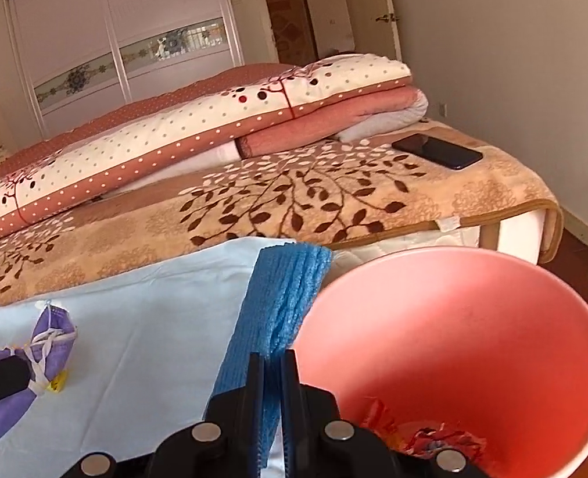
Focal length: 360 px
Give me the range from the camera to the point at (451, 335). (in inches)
12 inches
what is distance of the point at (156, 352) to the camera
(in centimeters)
29 centimeters
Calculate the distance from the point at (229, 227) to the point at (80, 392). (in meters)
0.28 meters
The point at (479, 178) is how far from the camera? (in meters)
0.46 meters
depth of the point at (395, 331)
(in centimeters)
32 centimeters
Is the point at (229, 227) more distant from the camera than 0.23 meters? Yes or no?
Yes
